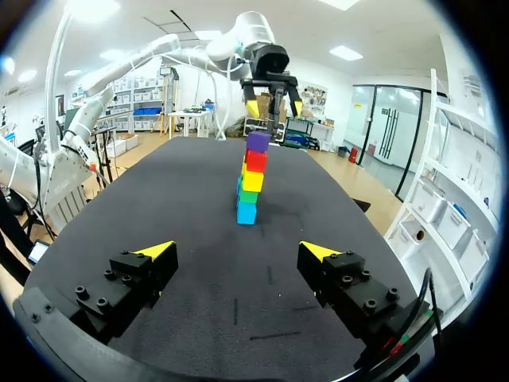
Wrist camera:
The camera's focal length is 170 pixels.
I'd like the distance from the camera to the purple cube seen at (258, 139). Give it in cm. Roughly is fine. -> Its depth is about 27 cm.
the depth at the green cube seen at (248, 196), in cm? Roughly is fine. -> Depth: 29 cm.
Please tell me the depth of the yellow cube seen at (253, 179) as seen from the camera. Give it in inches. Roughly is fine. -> I'd estimate 11 in.
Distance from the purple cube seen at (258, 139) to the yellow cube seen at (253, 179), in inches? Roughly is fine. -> It comes to 3 in.
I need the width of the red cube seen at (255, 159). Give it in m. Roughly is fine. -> Around 0.03 m across.
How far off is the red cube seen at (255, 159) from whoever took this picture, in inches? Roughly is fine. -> Maybe 11 in.
